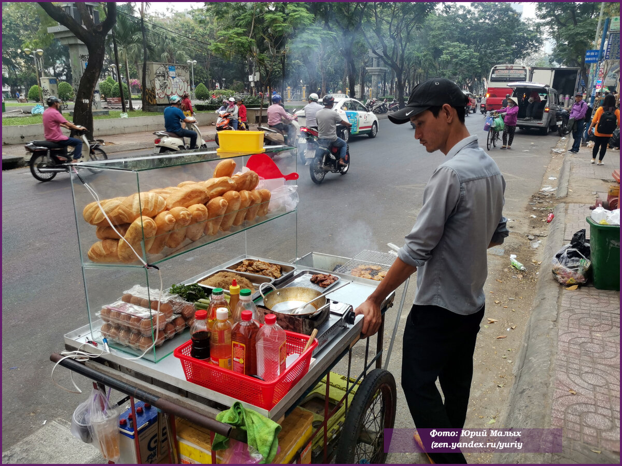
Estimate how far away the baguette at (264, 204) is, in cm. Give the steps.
Edge pixels: (264, 188), (263, 216)
Real size ≈ 17.6 cm
Apparent size = √((264 − 263)² + (216 − 188)²) = 28 px
Focal length ≈ 430 px
Depth = focal length × real size ÷ apparent size = 430 × 17.6 ÷ 28 = 270.3 cm
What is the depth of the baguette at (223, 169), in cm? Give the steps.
Edge pixels: (214, 168), (235, 168)
Real size ≈ 11.6 cm
Apparent size = 235 − 214 = 21 px
Depth = focal length × real size ÷ apparent size = 430 × 11.6 ÷ 21 = 237.5 cm
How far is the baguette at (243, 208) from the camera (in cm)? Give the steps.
Edge pixels: (245, 190), (238, 226)
Real size ≈ 21.0 cm
Apparent size = √((245 − 238)² + (226 − 190)²) = 37 px
Depth = focal length × real size ÷ apparent size = 430 × 21.0 ÷ 37 = 244.1 cm
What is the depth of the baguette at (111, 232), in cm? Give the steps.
Edge pixels: (95, 232), (128, 227)
Real size ≈ 14.6 cm
Apparent size = √((128 − 95)² + (232 − 227)²) = 33 px
Depth = focal length × real size ÷ apparent size = 430 × 14.6 ÷ 33 = 190.2 cm
